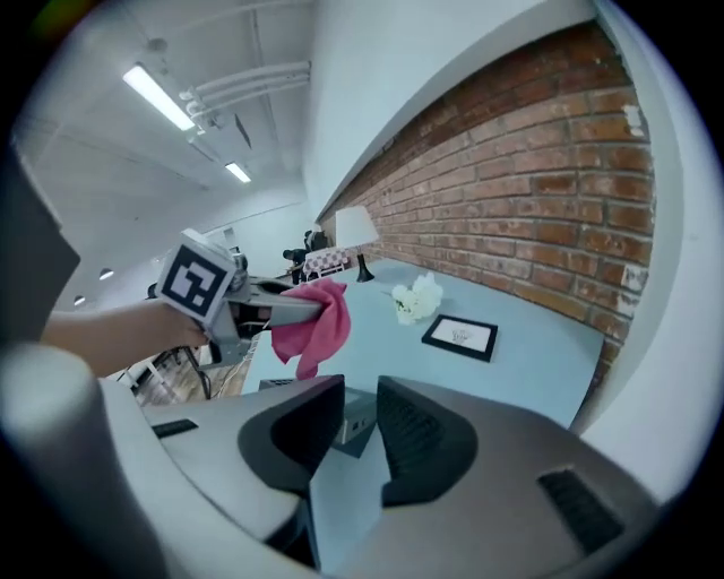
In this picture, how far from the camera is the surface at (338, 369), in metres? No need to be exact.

The camera is 0.35 m from the surface at (338, 369).

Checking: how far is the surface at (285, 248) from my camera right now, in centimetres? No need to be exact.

445 cm.

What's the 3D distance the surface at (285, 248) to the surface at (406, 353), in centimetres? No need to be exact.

Looks like 480 cm.

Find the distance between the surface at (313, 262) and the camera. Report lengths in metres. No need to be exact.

Close to 2.16 m.

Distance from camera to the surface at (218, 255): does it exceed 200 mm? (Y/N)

N

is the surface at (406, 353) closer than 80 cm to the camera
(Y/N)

Y

